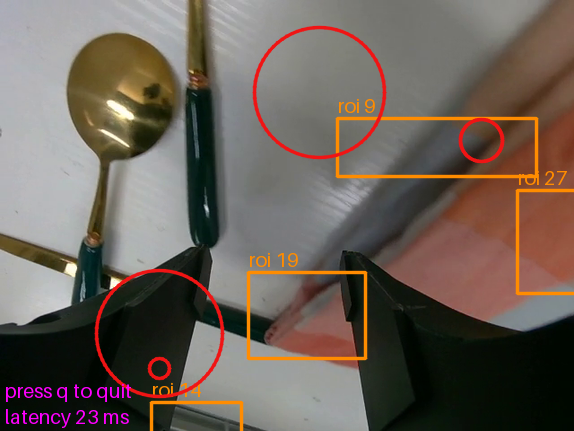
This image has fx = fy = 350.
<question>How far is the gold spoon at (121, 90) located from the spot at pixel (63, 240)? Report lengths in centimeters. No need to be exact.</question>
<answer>11 centimetres</answer>
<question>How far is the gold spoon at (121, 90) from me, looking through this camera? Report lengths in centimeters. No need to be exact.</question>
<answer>13 centimetres</answer>
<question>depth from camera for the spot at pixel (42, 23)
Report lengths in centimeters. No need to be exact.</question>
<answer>13 centimetres</answer>
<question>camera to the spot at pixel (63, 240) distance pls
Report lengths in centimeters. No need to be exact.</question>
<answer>20 centimetres</answer>
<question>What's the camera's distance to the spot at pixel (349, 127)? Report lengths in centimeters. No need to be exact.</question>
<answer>15 centimetres</answer>
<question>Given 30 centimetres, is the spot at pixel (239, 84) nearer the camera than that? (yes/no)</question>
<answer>Yes</answer>
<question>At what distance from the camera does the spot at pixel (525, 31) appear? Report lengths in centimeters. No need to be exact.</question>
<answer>12 centimetres</answer>
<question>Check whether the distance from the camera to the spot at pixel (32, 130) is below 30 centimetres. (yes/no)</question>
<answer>Yes</answer>
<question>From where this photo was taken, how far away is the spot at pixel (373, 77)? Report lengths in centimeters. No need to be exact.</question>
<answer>13 centimetres</answer>
